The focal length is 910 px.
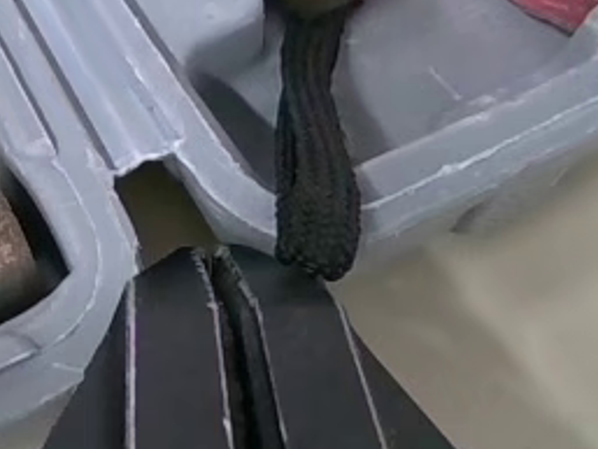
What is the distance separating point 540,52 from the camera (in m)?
0.130

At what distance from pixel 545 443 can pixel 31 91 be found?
73mm

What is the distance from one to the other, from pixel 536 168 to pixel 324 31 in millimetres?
32

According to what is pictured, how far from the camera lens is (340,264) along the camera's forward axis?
0.095m

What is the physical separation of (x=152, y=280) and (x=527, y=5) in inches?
2.67

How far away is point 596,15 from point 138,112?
0.183 feet

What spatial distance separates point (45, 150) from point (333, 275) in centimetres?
3.4

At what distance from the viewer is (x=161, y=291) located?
89 millimetres

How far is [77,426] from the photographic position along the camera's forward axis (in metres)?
0.070

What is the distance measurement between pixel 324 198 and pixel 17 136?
0.034 meters

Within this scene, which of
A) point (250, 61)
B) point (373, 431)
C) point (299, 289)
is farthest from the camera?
point (250, 61)

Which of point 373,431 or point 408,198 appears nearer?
point 373,431

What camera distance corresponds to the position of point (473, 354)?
0.390 ft

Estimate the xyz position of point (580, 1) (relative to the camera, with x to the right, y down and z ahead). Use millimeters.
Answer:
(34, -28, 122)

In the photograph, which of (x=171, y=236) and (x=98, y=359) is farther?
(x=171, y=236)

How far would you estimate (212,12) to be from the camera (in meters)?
0.109

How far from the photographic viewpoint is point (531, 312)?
123mm

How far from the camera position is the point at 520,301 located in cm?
12.3

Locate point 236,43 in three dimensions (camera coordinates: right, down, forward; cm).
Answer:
(-0.8, -2.2, 11.0)

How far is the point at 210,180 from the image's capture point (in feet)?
0.318

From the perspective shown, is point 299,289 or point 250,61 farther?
point 250,61

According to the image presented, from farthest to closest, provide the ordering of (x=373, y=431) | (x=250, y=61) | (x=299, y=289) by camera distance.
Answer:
(x=250, y=61) → (x=299, y=289) → (x=373, y=431)

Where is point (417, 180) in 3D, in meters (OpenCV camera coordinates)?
(0.012, -0.005, 0.101)
